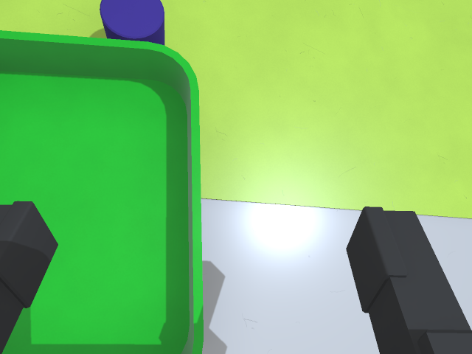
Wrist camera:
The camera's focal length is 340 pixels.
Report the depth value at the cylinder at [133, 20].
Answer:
18.3 cm
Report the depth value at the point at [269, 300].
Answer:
20.3 cm
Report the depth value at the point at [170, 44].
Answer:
22.6 cm
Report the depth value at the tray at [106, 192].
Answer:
19.4 cm
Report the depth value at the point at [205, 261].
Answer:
20.1 cm
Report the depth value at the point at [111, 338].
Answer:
17.9 cm
